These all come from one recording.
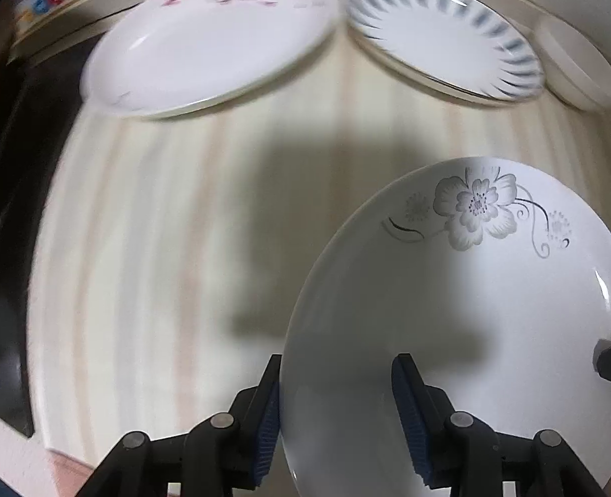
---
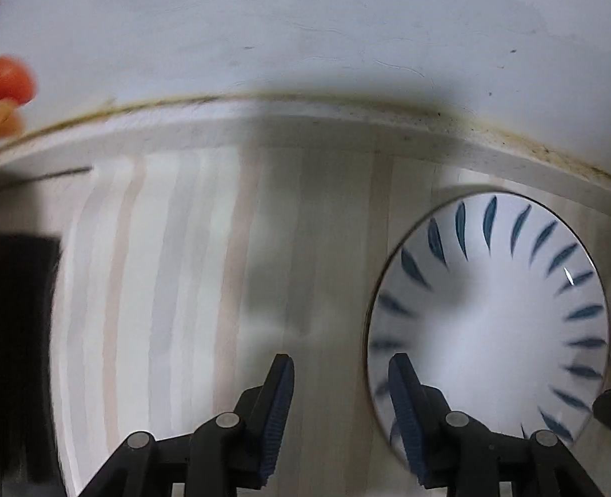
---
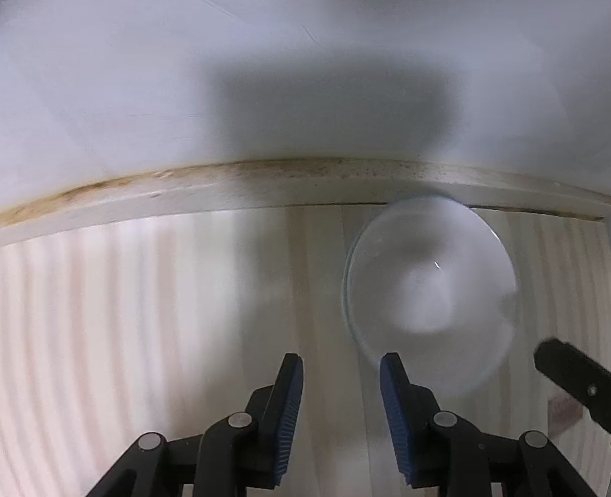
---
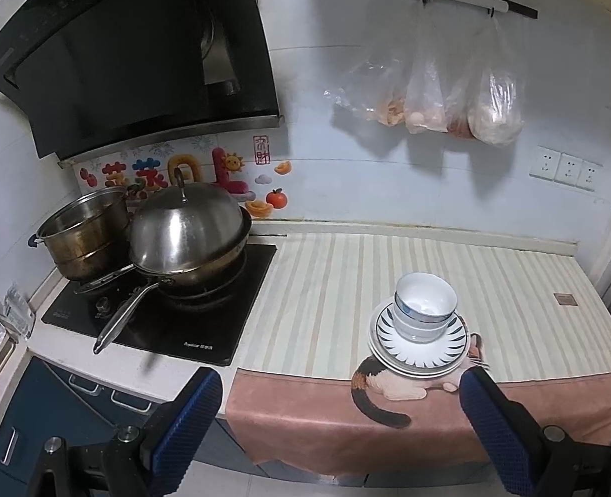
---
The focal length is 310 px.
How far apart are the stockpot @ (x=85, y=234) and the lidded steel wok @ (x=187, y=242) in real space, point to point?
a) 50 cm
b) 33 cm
b)
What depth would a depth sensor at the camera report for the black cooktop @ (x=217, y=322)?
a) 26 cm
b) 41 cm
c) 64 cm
c)
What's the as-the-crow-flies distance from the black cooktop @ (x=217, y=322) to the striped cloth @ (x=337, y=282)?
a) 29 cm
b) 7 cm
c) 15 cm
a)
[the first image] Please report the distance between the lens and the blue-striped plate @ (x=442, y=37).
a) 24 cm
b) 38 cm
a)
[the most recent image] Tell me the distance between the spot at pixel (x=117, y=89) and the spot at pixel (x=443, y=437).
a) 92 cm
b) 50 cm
a)
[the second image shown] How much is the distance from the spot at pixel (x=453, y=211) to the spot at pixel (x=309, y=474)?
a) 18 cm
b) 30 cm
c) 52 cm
a)
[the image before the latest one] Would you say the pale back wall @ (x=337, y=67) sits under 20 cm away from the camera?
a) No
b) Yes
b)
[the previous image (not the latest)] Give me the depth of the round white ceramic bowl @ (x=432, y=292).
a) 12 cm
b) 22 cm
b)
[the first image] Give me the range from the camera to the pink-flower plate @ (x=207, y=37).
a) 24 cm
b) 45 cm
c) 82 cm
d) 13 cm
a)
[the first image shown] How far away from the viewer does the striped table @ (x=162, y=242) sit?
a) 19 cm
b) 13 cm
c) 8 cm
a)
